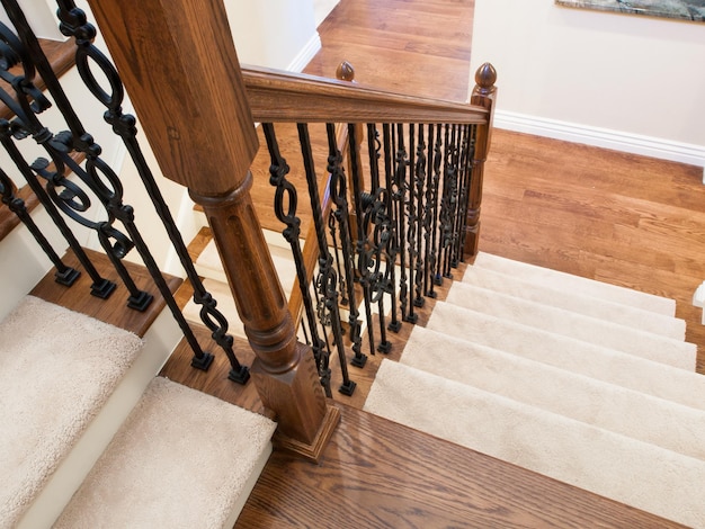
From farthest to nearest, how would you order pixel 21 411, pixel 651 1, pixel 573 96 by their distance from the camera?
pixel 573 96
pixel 651 1
pixel 21 411

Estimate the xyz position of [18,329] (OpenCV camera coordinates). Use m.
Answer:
(-0.73, 0.14, 1.21)

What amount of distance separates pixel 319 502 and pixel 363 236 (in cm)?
62

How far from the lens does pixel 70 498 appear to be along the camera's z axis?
1.09 metres

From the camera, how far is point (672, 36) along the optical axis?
3.28m

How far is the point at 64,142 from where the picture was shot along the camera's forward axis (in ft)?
3.14

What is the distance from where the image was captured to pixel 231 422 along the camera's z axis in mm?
1196

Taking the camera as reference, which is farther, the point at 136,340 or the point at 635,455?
the point at 635,455

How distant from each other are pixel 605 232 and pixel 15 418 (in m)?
3.27

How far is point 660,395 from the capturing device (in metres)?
2.04

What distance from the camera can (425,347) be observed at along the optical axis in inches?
77.3

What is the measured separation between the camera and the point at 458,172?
96.4 inches

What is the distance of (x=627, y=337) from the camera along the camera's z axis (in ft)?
7.85

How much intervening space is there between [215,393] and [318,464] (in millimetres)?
285

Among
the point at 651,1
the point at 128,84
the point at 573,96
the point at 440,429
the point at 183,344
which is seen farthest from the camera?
the point at 573,96

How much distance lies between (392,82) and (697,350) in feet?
9.39

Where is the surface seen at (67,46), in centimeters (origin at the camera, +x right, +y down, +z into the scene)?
(-78, -59, 151)

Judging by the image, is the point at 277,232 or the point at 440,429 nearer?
the point at 440,429

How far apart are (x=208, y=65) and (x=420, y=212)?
143cm

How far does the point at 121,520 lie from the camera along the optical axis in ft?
3.46

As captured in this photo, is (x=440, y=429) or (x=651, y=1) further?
(x=651, y=1)

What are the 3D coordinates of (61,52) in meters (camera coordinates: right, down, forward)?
(-0.79, -0.58, 1.50)

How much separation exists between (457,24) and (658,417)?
162 inches
